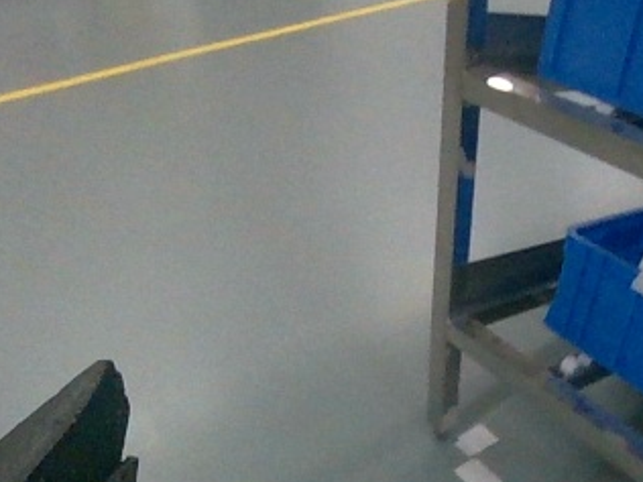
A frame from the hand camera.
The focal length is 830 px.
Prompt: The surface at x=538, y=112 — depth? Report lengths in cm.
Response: about 94.9 centimetres

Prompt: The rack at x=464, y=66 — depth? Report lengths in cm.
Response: about 102.6 centimetres

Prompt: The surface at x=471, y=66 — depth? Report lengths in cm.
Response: about 102.7 centimetres

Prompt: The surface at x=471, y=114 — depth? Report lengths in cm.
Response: about 107.2 centimetres

